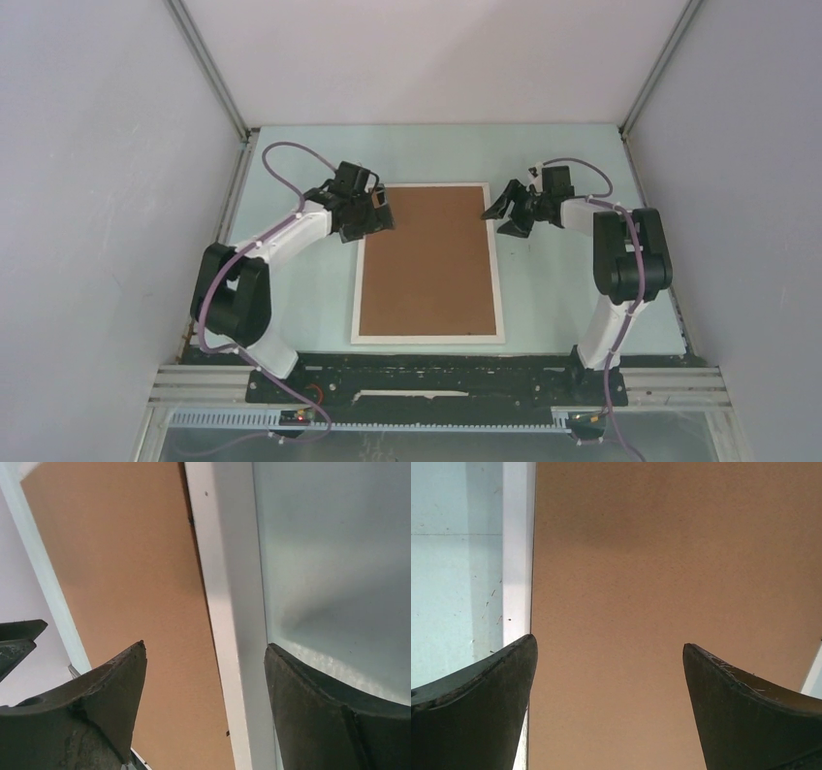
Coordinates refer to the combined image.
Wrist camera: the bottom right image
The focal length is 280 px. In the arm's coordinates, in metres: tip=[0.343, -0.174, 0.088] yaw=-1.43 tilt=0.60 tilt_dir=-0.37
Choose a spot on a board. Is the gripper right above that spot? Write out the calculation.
Board: pixel (697, 559)
Going straight down, the gripper lands at: (584, 615)
Gap right in the picture ≈ 0.090 m
Gap up in the picture ≈ 0.036 m
Picture right, in the arm's axes = (cos(yaw), sin(yaw)) = (cos(-1.43), sin(-1.43)) = (0.140, -0.990)
Picture up, in the arm's axes = (-sin(yaw), cos(yaw)) = (0.990, 0.140)
Move = gap right * picture right + gap up * picture up = 0.090 * (0.140, -0.990) + 0.036 * (0.990, 0.140) = (0.048, -0.084) m
Target = tip + move = (0.343, -0.174) + (0.048, -0.084) = (0.391, -0.258) m
Distance to move = sqrt(0.048^2 + (-0.084)^2) = 0.097 m
Lined up (within 0.02 m)? 0.097 >= 0.02, so no
